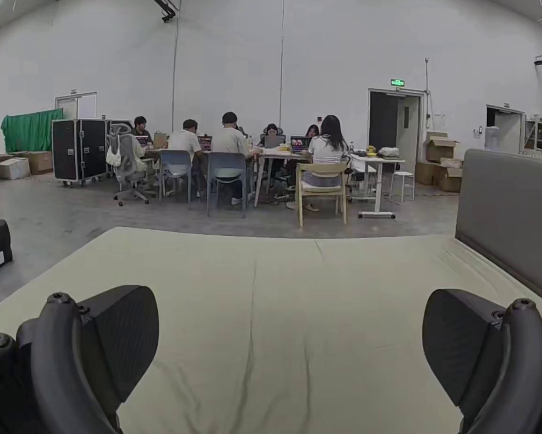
From where the picture was taken, point (364, 256) is about 1.17 m away.
From the viewpoint of this photo, point (478, 41) is 4.58 m away.
Measured from the camera, point (502, 87) is 4.96 m away.
Between point (478, 41) and point (333, 96), the distance is 4.75 m.
The distance of point (405, 360) from point (502, 87) is about 8.55 m.
In the real scene, point (339, 162) and point (364, 256) are separated by 1.83 m, point to point.
